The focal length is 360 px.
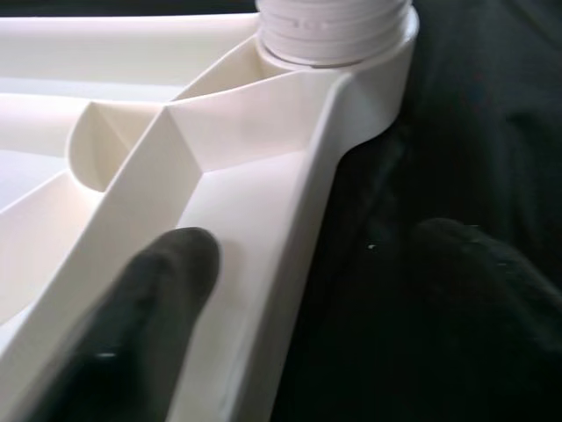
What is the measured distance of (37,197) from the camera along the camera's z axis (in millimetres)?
120

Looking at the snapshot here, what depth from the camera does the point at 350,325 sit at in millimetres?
100

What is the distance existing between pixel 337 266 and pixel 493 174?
0.066m

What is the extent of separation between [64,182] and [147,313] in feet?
0.287

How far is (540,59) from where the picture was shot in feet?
0.509

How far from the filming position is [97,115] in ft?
0.441

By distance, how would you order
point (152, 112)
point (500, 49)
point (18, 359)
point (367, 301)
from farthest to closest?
point (500, 49) → point (152, 112) → point (367, 301) → point (18, 359)

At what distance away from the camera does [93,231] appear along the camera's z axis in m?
0.099

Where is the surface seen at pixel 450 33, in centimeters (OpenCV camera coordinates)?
(8.2, -9.1, 17.4)

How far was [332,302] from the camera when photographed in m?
0.106

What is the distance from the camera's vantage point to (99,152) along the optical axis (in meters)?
0.132

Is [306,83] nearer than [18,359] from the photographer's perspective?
No

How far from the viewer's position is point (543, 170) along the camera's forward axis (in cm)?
12.2

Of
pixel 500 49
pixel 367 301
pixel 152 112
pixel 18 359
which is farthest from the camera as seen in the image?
pixel 500 49

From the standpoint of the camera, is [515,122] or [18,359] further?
[515,122]

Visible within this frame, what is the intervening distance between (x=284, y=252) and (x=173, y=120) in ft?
0.273

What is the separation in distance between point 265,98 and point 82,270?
80mm

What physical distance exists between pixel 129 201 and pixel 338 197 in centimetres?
7.4

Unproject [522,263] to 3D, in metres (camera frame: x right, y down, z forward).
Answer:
(0.046, 0.009, 0.068)

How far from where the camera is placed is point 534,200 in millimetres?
117

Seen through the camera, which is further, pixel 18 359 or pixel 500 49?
pixel 500 49

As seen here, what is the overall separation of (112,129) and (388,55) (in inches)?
4.26

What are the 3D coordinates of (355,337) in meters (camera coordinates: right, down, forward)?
(0.019, 0.034, 0.097)
